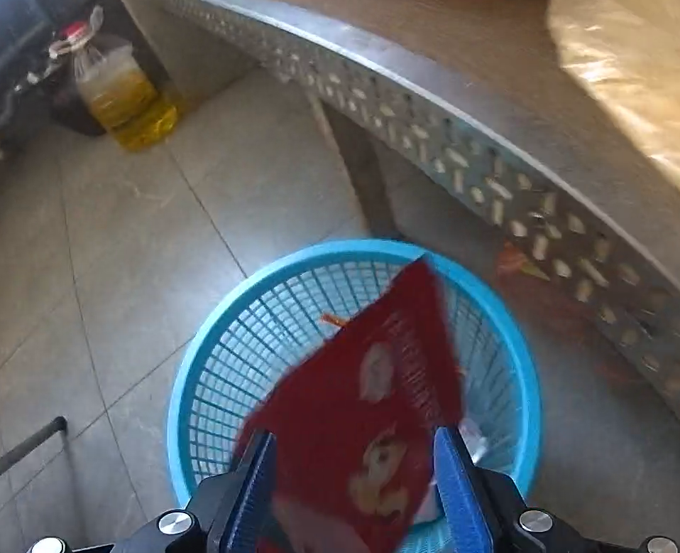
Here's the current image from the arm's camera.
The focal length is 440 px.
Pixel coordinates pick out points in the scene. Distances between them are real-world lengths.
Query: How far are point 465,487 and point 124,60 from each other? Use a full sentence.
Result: The Euclidean distance from point 465,487 to point 124,60 measures 99.1 cm.
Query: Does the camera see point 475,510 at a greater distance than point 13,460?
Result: no
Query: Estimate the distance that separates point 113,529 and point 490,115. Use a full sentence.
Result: The distance from point 113,529 to point 490,115 is 65.0 cm.
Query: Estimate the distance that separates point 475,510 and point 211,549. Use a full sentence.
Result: The Euclidean distance from point 475,510 to point 211,549 measures 5.2 cm.
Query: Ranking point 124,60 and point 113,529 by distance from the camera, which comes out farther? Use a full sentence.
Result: Depth comparison of point 124,60 and point 113,529: the farther is point 124,60.
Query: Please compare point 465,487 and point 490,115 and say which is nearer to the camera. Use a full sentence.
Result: Between point 490,115 and point 465,487, the nearer to the camera turns out to be point 465,487.
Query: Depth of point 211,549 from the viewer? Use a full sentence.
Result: The distance between the camera and point 211,549 comes out to 6.9 cm.
